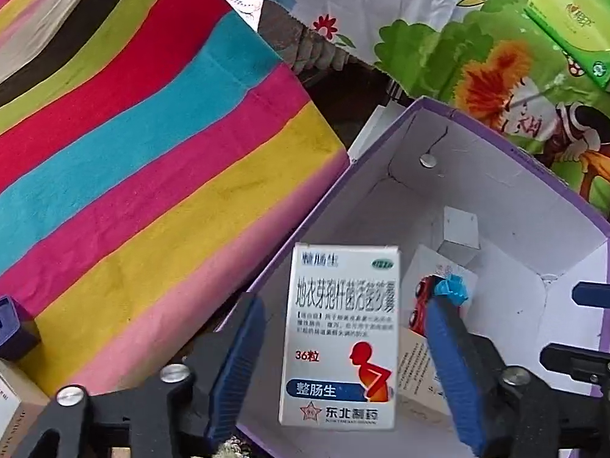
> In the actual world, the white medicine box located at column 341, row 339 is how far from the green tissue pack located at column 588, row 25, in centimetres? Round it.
I get 35 centimetres.
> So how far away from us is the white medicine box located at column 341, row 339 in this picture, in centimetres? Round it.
9 centimetres from the camera.
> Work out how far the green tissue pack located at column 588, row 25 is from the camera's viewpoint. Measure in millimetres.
About 265 millimetres.
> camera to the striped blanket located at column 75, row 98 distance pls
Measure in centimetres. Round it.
I'd say 26 centimetres.
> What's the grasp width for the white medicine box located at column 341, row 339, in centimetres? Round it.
I'd estimate 3 centimetres.
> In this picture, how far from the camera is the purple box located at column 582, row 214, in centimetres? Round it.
32 centimetres, roughly.
